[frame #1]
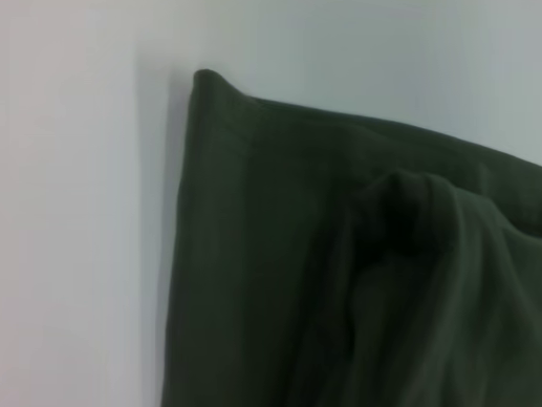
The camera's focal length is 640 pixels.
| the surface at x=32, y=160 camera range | 172 mm |
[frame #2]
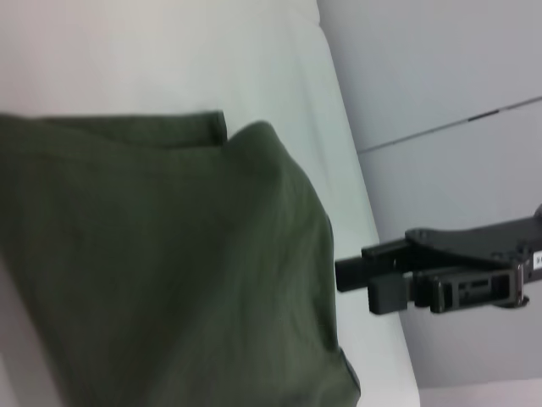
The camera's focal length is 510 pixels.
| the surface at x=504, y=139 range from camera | 704 mm |
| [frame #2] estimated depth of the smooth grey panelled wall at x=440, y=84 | 732 mm |
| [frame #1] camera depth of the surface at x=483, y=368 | 215 mm |
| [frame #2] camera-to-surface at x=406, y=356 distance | 736 mm |
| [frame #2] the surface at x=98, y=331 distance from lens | 230 mm |
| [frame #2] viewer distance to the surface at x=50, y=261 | 223 mm |
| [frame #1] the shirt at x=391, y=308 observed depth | 192 mm |
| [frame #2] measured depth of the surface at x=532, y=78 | 681 mm |
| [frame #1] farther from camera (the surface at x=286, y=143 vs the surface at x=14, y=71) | The surface at x=286, y=143 |
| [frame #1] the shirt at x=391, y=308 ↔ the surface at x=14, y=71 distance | 126 mm |
